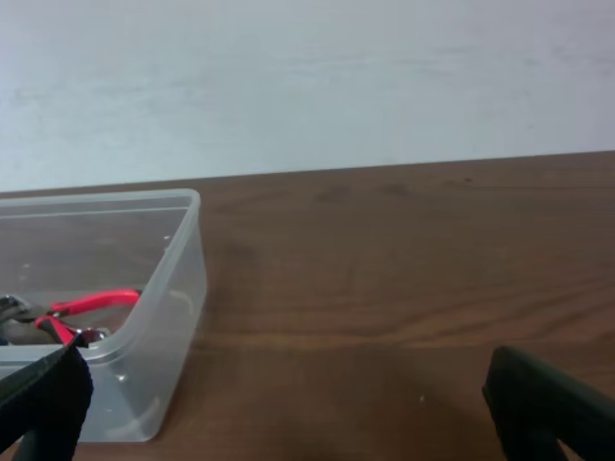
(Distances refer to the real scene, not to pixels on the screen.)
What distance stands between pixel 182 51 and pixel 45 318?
0.37m

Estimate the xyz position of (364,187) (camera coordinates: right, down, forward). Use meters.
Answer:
(0.076, -0.058, 0.563)

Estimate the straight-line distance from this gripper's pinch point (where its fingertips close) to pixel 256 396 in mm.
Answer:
213

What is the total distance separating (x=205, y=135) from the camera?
595 mm

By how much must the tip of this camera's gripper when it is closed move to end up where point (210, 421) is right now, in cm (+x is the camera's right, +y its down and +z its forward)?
(-5.9, 9.4, 17.9)

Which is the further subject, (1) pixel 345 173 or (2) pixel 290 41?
(1) pixel 345 173

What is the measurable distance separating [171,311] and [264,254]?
16.6 centimetres

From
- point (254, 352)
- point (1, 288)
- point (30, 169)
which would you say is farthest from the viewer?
point (30, 169)

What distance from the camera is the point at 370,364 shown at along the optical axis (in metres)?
0.31

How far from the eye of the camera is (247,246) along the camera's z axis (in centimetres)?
45.8

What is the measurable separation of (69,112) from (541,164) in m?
0.66

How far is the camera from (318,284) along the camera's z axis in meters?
0.39

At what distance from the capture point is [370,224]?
0.48m

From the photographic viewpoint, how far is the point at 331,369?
306 millimetres

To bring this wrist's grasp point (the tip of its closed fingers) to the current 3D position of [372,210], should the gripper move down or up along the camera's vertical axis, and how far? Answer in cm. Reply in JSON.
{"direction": "up", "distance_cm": 5.8}

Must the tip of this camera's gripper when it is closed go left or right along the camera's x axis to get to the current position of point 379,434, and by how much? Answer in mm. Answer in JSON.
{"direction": "right", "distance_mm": 50}

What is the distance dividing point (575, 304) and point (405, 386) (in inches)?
6.60

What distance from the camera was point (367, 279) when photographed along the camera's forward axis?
15.47 inches

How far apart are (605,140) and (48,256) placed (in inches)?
28.34

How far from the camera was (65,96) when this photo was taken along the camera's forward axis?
21.99 inches

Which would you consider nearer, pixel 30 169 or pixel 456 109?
pixel 456 109

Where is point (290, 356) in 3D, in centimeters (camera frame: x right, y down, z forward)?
(-1.4, 9.6, 31.8)

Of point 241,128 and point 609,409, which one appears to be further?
point 241,128

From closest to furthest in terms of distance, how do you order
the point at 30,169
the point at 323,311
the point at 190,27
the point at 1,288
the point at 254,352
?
the point at 254,352 < the point at 323,311 < the point at 1,288 < the point at 190,27 < the point at 30,169

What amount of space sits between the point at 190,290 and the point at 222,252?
121 mm

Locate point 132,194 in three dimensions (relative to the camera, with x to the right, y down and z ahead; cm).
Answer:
(-15.3, -3.2, 35.6)

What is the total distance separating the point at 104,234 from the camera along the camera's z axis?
14.48 inches
